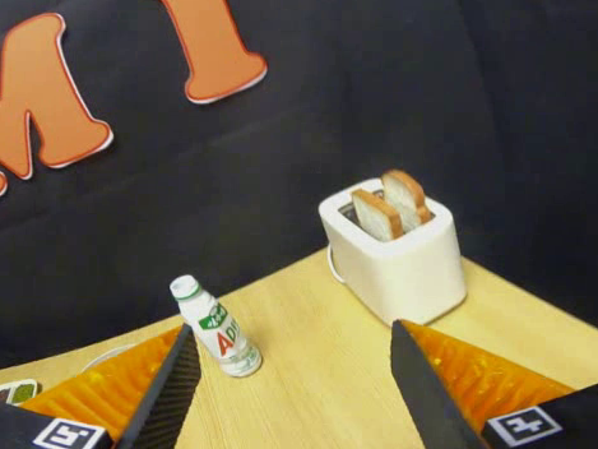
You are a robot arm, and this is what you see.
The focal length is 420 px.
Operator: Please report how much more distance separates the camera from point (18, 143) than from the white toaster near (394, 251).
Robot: roughly 187 mm
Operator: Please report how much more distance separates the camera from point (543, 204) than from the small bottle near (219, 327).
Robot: roughly 346 mm
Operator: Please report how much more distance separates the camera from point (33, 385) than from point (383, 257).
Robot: roughly 205 mm
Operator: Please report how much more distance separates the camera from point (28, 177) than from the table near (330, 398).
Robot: roughly 201 mm
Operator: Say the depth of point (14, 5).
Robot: roughly 536 mm
